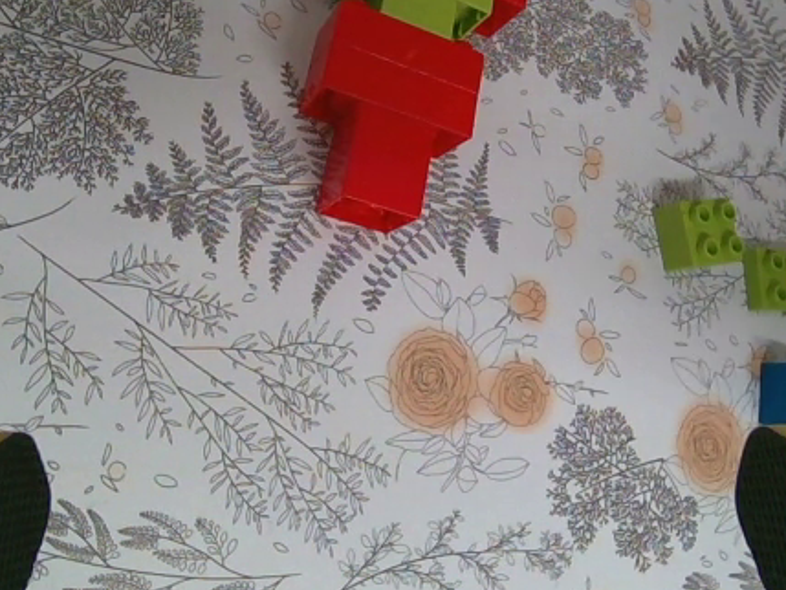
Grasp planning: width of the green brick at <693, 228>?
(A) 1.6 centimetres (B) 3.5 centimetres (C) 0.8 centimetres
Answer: B
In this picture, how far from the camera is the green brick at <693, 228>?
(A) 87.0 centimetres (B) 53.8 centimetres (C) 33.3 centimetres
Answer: C
